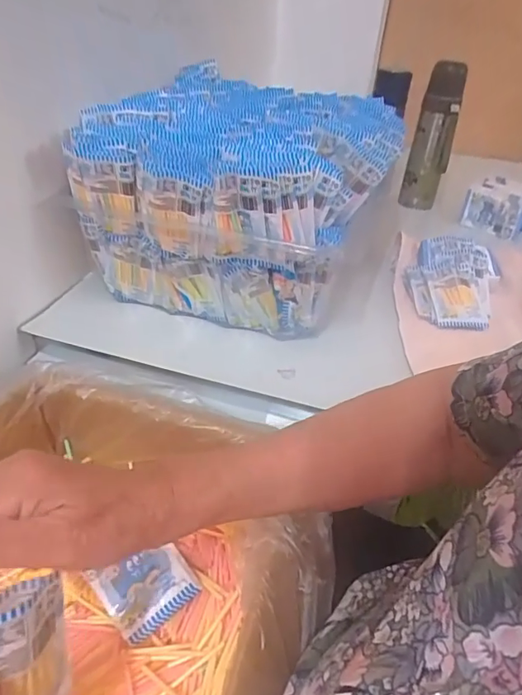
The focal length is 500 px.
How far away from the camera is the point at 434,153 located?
0.906m

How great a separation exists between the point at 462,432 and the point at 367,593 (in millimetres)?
164

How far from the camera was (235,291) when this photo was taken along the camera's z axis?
560 mm

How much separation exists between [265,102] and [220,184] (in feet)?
0.954

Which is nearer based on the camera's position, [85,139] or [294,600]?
[294,600]

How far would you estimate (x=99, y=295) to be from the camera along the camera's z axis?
2.023 feet

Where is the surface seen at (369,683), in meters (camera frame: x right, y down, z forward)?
(0.049, 0.150, 0.222)

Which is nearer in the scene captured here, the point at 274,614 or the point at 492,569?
the point at 492,569

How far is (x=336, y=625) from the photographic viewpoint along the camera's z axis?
0.354 m

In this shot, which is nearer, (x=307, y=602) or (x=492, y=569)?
(x=492, y=569)

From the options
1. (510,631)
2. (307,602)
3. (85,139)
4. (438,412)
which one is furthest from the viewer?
(85,139)

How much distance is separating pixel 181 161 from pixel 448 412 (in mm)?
340

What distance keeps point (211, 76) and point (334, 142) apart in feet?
1.083

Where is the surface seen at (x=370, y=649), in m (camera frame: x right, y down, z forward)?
(0.055, 0.152, 0.249)

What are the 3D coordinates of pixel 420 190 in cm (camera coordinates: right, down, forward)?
(30.7, -30.3, 95.4)

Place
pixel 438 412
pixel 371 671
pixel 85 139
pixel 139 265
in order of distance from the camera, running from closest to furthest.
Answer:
1. pixel 371 671
2. pixel 438 412
3. pixel 85 139
4. pixel 139 265

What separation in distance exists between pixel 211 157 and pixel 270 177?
86mm

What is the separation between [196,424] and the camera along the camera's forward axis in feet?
1.454

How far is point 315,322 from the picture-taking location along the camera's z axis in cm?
56.4

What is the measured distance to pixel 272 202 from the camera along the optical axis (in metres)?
0.475

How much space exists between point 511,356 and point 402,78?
0.723 m

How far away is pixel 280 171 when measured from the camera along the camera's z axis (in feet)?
1.477

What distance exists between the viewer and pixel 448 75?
2.774ft
